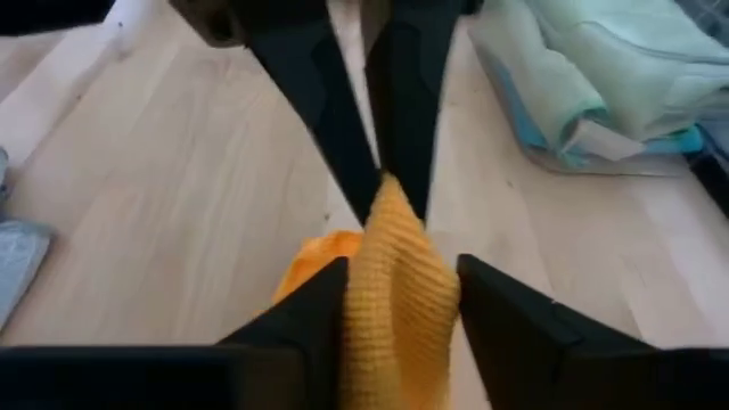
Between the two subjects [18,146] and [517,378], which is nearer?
[517,378]

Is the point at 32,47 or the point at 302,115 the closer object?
the point at 302,115

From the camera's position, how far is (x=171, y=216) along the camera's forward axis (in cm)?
21.9

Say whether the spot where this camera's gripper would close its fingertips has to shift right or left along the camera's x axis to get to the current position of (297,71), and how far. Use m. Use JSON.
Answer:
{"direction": "left", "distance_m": 0.025}

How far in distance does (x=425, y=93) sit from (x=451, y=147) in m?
0.21

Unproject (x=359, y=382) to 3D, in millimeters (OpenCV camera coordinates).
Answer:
(-2, 39, 82)

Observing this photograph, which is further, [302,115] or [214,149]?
[214,149]

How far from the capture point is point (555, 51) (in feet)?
0.90

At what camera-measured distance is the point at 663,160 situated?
0.30 meters

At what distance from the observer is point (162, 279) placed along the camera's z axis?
0.641ft

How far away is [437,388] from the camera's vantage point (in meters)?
0.09

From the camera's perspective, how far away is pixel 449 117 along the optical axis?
1.005 feet

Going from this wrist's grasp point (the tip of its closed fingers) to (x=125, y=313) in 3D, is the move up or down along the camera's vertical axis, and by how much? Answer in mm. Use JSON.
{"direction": "down", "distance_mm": 34}

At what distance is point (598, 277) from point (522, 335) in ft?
0.65

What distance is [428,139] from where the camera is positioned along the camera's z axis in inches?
3.31

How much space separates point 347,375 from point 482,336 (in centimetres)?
3.3

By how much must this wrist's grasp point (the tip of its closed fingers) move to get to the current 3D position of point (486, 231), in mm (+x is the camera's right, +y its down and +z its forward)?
(68, -3, 132)

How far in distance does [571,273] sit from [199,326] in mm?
217

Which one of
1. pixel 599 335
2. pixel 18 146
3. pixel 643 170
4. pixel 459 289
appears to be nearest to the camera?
pixel 599 335

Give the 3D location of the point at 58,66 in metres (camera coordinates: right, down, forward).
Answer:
(-0.242, -0.111, 0.287)

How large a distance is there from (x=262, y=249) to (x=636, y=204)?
269 millimetres

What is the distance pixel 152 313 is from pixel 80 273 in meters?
0.05

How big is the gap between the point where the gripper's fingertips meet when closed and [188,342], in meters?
0.13

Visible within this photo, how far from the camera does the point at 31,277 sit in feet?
0.60

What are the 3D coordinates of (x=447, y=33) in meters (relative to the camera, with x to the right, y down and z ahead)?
(0.017, -0.037, 0.078)

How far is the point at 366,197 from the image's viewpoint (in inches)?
3.39

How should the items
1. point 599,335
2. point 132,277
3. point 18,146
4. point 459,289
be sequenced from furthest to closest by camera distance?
point 18,146 → point 132,277 → point 459,289 → point 599,335
